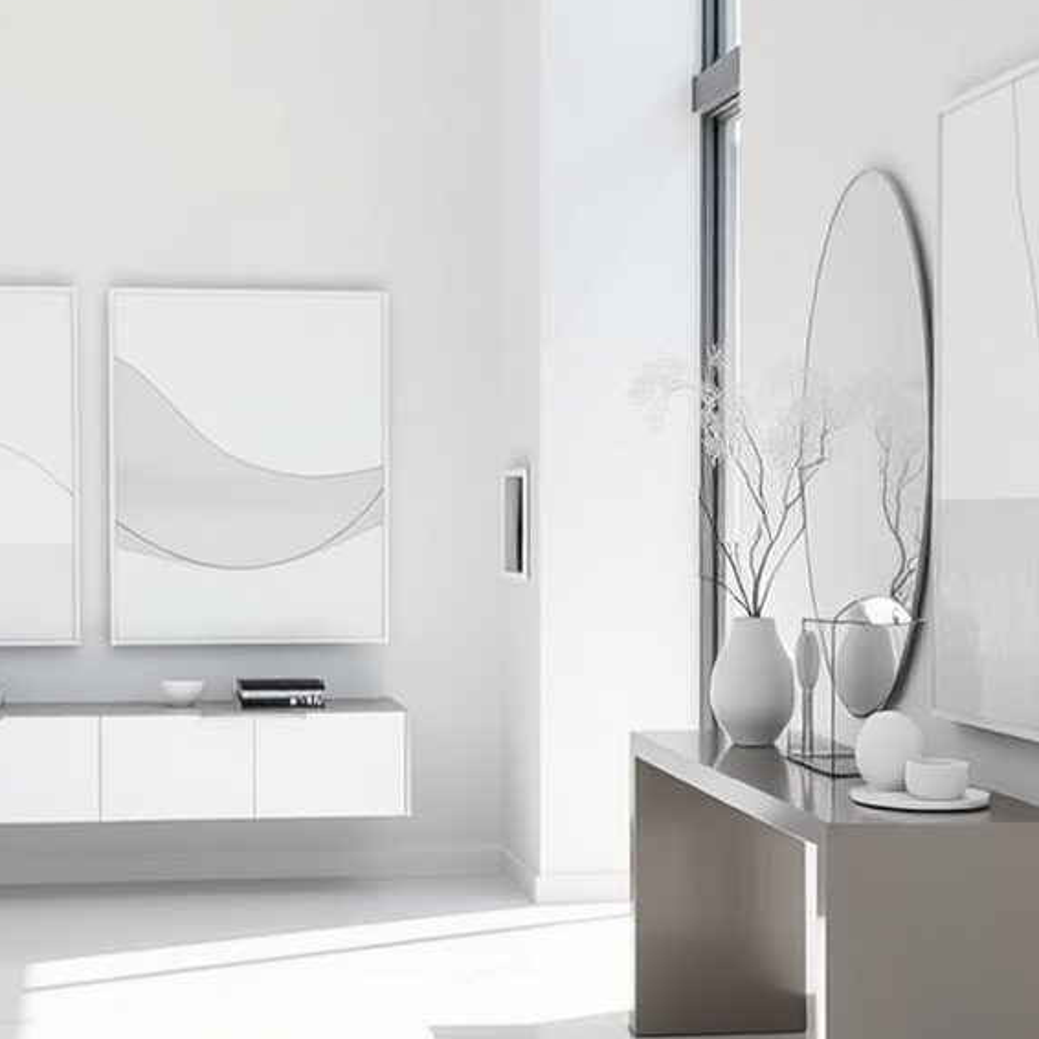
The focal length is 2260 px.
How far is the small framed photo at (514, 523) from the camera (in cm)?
759.8
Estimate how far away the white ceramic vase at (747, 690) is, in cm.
503.1
